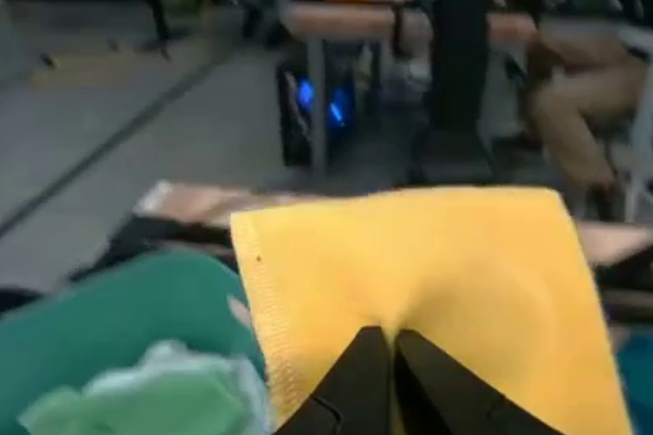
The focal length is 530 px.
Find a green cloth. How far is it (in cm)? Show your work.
Location: (172, 419)
Endpoints: (23, 423), (249, 414)
Size in pixels = √((249 − 23)² + (423 − 414)²) = 226 px
Actual size ≈ 14.2 cm
Distance = focal length × actual size ÷ size in pixels = 530 × 14.2 ÷ 226 = 33.3 cm
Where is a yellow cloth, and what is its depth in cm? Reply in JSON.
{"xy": [517, 311], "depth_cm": 12.8}
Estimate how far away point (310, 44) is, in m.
1.75
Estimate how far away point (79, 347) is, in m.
0.42
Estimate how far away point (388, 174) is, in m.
2.31
